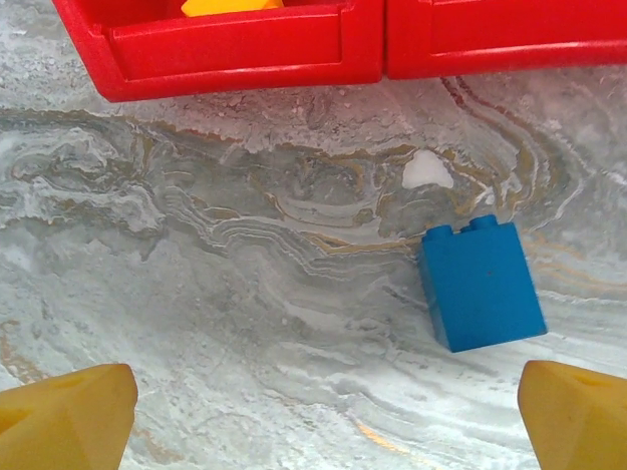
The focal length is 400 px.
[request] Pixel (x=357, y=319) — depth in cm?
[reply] 16.5 centimetres
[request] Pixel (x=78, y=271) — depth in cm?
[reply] 18.9 centimetres
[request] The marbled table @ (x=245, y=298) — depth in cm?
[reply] 17.4 centimetres
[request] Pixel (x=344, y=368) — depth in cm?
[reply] 16.3 centimetres
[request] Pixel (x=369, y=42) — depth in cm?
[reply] 14.1 centimetres
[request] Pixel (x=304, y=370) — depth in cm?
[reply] 16.5 centimetres
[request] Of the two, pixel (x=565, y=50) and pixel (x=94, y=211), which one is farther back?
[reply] pixel (x=94, y=211)
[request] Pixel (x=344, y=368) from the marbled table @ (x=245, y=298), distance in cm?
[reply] 5.2 centimetres
